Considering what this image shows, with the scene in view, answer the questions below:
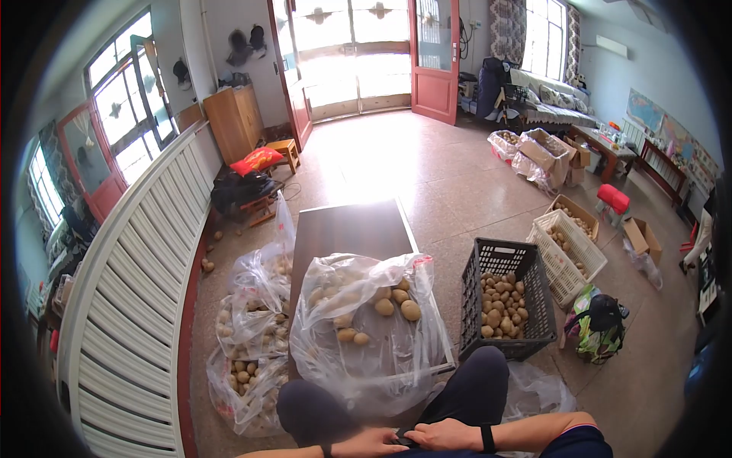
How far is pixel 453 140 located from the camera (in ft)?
7.024

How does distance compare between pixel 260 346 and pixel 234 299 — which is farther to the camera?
pixel 234 299

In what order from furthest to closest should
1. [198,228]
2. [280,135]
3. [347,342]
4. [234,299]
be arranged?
[280,135] > [198,228] > [234,299] > [347,342]

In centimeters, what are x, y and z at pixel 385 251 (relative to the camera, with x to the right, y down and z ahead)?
(4.6, 7.5, 94.9)

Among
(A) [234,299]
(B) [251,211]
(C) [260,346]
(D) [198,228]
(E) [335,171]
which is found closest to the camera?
(C) [260,346]

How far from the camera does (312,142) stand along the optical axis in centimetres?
236.3

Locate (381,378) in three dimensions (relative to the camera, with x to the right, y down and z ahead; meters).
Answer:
(0.020, 0.435, 0.603)

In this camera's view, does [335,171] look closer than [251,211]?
No

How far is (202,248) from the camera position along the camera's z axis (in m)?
1.222

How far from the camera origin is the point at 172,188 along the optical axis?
2.984 feet

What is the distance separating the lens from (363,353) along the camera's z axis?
0.677 metres

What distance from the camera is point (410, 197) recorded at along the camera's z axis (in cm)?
158.5

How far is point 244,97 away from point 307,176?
0.978 m

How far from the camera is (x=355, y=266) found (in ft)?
2.740

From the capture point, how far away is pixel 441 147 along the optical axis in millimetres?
2070

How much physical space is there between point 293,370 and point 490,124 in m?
2.910

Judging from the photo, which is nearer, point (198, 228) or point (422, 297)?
point (422, 297)

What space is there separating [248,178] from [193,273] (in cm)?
71.0

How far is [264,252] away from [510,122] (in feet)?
8.927

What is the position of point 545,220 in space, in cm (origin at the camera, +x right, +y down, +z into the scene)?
(97.6, -7.2, 107.6)

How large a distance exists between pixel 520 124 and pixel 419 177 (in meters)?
1.614

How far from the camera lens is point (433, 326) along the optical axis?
65.6cm

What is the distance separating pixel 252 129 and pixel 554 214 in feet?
7.882
